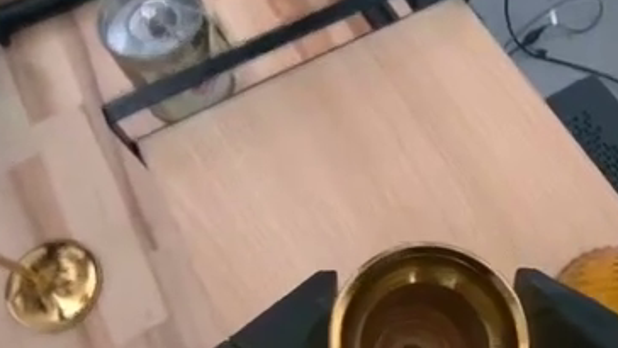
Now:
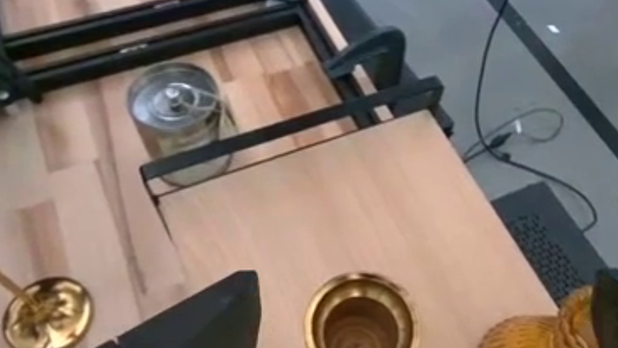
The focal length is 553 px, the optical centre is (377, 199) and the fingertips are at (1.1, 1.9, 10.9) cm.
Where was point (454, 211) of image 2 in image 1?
[501, 120]
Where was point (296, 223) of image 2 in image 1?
[307, 154]
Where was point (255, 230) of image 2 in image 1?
[258, 167]
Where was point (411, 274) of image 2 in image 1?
[456, 202]
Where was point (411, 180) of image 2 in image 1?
[445, 85]
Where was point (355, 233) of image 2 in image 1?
[381, 159]
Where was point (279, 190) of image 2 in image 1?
[283, 116]
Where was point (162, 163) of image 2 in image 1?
[130, 100]
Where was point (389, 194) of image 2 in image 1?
[419, 106]
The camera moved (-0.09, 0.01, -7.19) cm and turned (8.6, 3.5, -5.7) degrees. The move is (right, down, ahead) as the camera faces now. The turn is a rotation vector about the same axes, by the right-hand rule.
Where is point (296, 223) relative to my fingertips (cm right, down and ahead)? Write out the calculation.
Same point in image 1: (307, 154)
Lens distortion: small
Corrected for the turn = (307, 154) rotated by (-8.6, -3.5, 5.7) degrees = (273, 229)
Shift in x = 273 − 296 = -23 px
Pixels from centre = 273 − 377 = -104 px
Depth = (focal length × move right − pixels from centre × move ahead) ÷ shift = (553 × (-0.09) − (-104) × (-7.19)) ÷ (-23) = (-49.77 − 747.76) ÷ (-23) = -797.53 ÷ (-23) = 34.7 cm
Right of the camera = (x − centre x) × depth ÷ focal length = (296 − 377) × 34.7 ÷ 553 = -5.1 cm
Down from the camera = (y − centre y) × depth ÷ focal length = (223 − 199) × 34.7 ÷ 553 = 1.5 cm
Offset = (right, down, depth) − fingertips = (-5.1, 1.5, 34.7) − (1.1, 1.9, 10.9) = (-6.2, -0.4, 23.8) cm
Between the fingers? no
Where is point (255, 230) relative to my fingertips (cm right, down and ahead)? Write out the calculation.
Same point in image 1: (258, 167)
Lens distortion: small
Corrected for the turn = (258, 167) rotated by (-8.6, -3.5, 5.7) degrees = (222, 237)
Shift in x = 222 − 255 = -33 px
Pixels from centre = 222 − 377 = -155 px
Depth = (focal length × move right − pixels from centre × move ahead) ÷ shift = (553 × (-0.09) − (-155) × (-7.19)) ÷ (-33) = (-49.77 − 1114.45) ÷ (-33) = -1164.22 ÷ (-33) = 35.3 cm
Right of the camera = (x − centre x) × depth ÷ focal length = (255 − 377) × 35.3 ÷ 553 = -7.8 cm
Down from the camera = (y − centre y) × depth ÷ focal length = (230 − 199) × 35.3 ÷ 553 = 2.0 cm
Offset = (right, down, depth) − fingertips = (-7.8, 2.0, 35.3) − (1.1, 1.9, 10.9) = (-8.9, 0.1, 24.4) cm
Between the fingers? no
